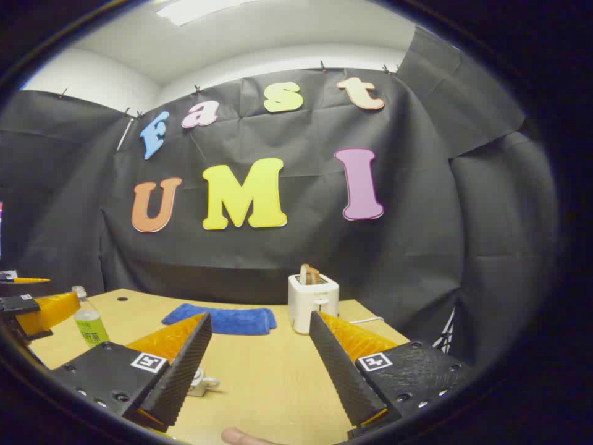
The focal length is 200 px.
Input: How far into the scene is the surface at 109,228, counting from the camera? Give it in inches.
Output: 28.5
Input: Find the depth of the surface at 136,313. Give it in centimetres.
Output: 45.5
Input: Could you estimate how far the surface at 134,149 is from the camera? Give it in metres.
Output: 0.853
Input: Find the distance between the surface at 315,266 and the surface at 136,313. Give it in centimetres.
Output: 68.3
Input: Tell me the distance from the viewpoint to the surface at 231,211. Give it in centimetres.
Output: 73.6
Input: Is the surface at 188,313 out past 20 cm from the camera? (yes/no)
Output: Yes.
